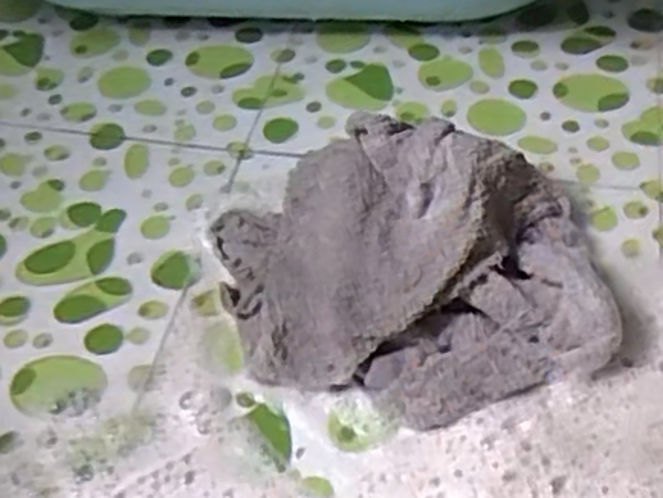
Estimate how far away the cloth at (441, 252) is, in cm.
53.2
